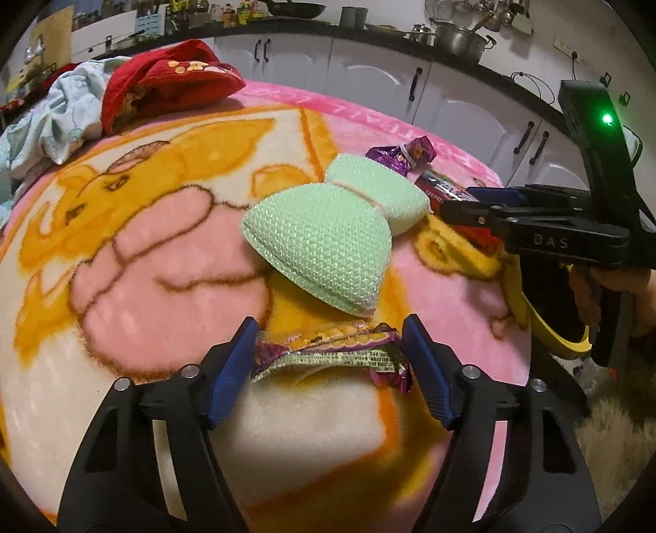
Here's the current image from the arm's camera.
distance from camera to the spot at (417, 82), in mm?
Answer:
639 millimeters
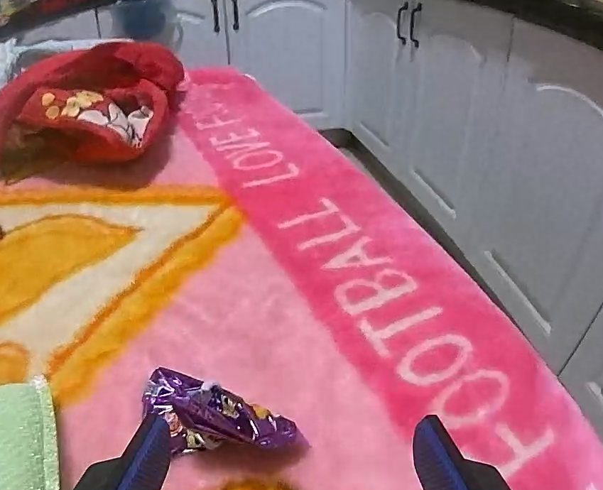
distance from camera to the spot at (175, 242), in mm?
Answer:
298 millimeters
